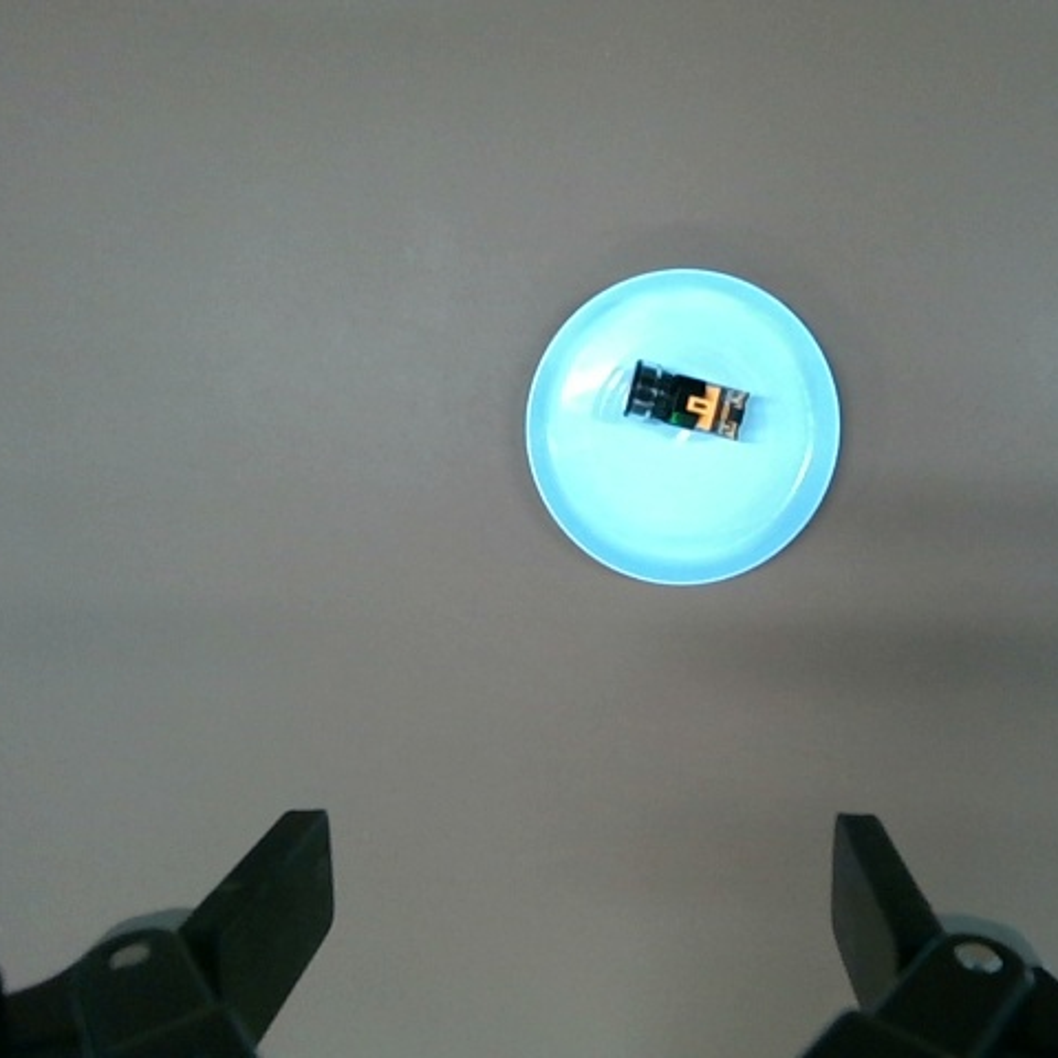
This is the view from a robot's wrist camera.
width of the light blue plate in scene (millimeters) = 187
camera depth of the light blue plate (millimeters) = 527
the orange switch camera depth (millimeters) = 484
